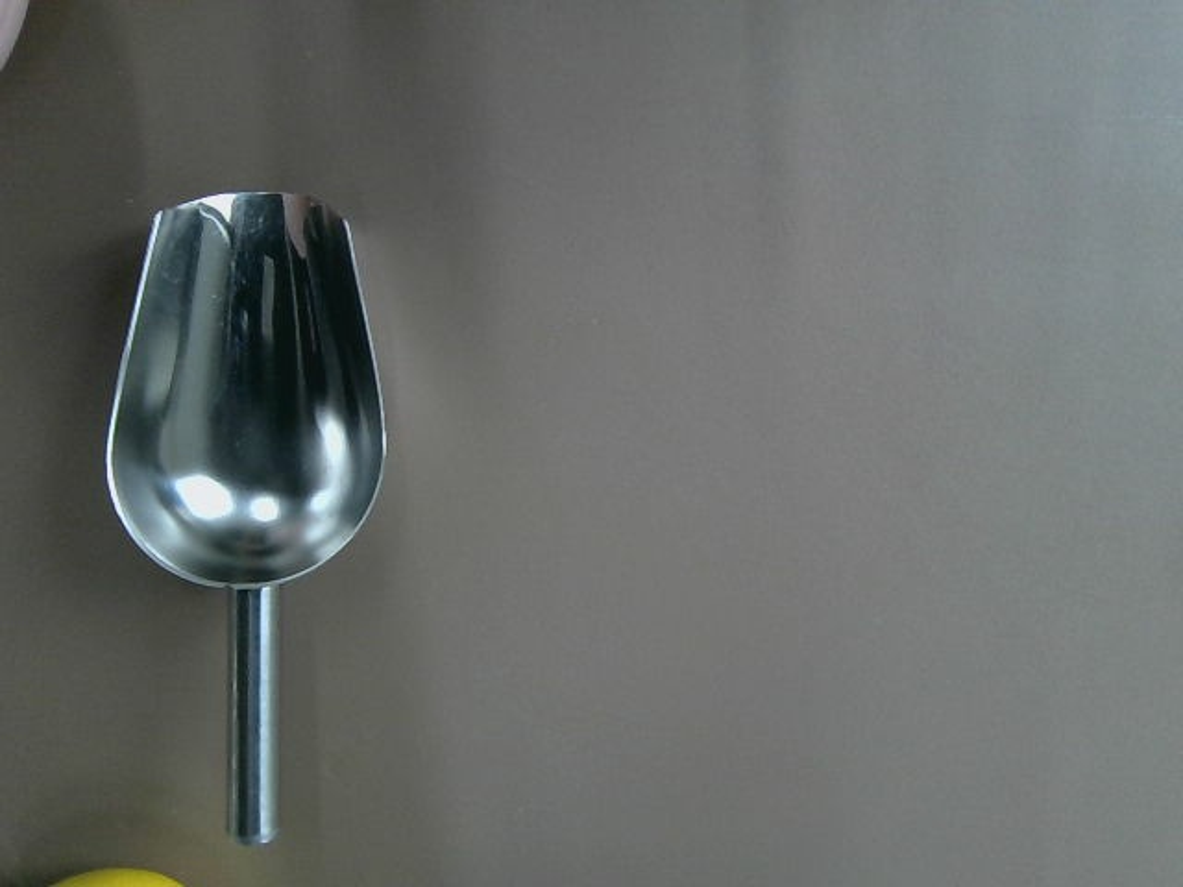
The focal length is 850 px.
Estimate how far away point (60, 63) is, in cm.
32.0
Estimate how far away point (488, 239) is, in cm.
34.5
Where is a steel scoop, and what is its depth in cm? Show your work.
Location: (246, 435)
Opposite edges: (109, 489), (353, 534)
Size in the image = √((353 - 109)² + (534 - 489)²) = 248 px
Real size ≈ 8.6 cm
Depth = focal length × real size / size in the image = 850 × 8.6 / 248 = 29.5 cm
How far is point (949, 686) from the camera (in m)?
0.393
